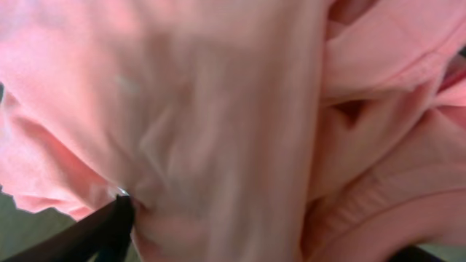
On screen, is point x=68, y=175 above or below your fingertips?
Above.
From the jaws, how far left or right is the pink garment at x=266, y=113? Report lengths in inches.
Right by 0.5 inches.
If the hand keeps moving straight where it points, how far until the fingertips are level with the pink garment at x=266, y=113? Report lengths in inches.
0.2 inches.
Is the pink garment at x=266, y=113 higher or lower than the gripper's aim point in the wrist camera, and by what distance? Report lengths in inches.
Up by 1.7 inches.
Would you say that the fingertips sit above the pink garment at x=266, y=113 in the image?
No.
